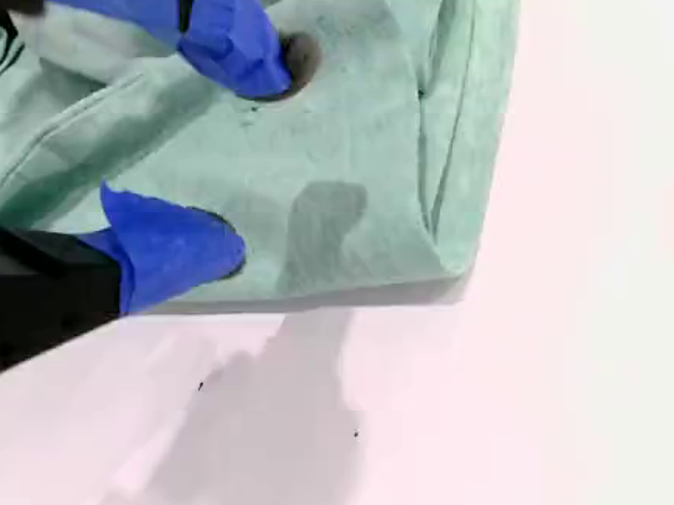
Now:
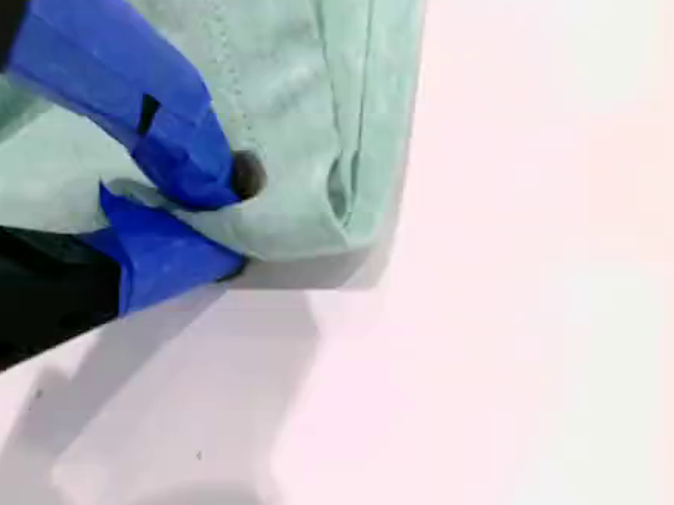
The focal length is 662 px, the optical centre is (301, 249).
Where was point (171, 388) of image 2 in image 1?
[293, 376]
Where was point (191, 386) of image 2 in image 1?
[312, 375]
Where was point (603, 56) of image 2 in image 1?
out of view
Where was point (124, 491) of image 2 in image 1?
[254, 465]
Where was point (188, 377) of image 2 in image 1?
[308, 367]
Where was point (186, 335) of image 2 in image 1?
[305, 331]
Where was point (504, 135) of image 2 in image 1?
[596, 163]
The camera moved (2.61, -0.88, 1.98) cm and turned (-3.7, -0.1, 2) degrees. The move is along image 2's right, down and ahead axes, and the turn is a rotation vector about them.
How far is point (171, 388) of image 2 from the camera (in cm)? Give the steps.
In image 1: (293, 376)
Lens distortion: too large to triangulate
Estimated depth ≈ 13.8 cm
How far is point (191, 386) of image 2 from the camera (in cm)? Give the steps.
In image 1: (312, 375)
Lens distortion: too large to triangulate
Estimated depth ≈ 13.6 cm
